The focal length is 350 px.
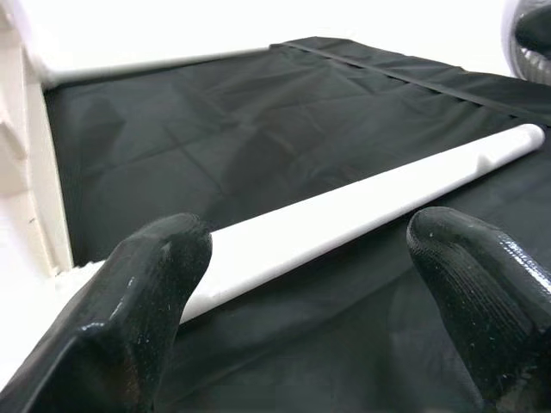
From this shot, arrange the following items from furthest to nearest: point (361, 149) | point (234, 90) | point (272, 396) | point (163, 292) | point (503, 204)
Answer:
point (234, 90) → point (361, 149) → point (503, 204) → point (272, 396) → point (163, 292)

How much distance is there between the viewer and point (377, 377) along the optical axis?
0.144 m

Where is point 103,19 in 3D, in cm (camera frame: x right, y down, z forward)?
(-25.6, -27.4, 50.9)

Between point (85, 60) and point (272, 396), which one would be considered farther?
point (85, 60)

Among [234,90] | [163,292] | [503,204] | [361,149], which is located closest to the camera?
[163,292]

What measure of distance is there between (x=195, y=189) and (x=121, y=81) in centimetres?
32.9

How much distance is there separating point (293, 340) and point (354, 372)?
3.0 centimetres

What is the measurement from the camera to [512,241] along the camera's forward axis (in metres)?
0.071

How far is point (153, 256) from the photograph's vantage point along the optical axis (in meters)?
0.070

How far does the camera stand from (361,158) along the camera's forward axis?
12.00 inches

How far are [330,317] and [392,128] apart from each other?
24.6 cm

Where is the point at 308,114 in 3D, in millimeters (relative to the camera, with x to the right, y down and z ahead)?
(35, -102, 393)

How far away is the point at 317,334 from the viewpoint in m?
0.163

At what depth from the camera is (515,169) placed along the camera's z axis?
27.9cm

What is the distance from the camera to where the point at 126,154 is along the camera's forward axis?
326mm

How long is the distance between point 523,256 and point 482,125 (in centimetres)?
34.4

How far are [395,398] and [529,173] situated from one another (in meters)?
0.229

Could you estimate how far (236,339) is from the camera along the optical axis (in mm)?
163

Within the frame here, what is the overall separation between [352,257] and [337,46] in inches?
22.26

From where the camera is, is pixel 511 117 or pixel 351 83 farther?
pixel 351 83

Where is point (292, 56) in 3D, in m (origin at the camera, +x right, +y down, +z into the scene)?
(0.025, -0.256, 0.597)

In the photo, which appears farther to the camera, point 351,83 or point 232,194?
point 351,83

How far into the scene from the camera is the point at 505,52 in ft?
1.649
